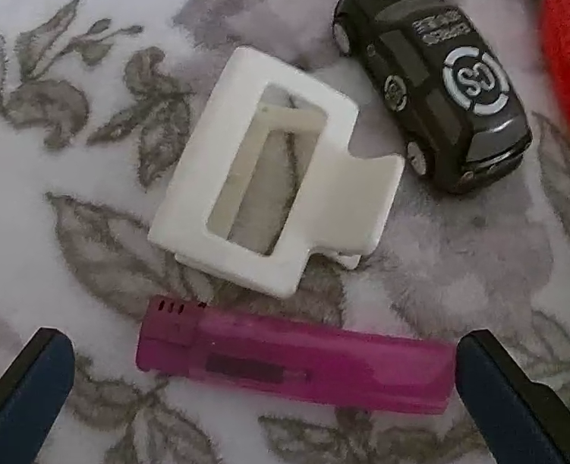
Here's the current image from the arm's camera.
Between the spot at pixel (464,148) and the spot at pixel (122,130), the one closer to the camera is the spot at pixel (464,148).
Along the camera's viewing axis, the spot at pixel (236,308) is 12 centimetres out.
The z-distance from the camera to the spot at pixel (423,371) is 11 centimetres.
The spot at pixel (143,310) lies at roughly 12 centimetres from the camera.
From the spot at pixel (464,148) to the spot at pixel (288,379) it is 7 centimetres.
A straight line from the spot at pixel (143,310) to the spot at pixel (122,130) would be 5 centimetres long.
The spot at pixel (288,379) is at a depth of 11 centimetres.
